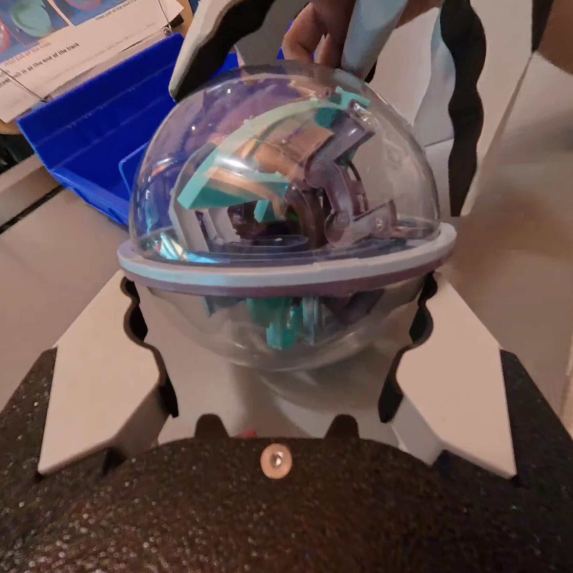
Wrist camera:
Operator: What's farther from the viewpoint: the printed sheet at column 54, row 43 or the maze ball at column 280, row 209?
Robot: printed sheet
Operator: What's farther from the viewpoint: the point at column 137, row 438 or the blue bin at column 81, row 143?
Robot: blue bin at column 81, row 143
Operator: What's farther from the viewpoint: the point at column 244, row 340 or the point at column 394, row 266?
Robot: point at column 244, row 340
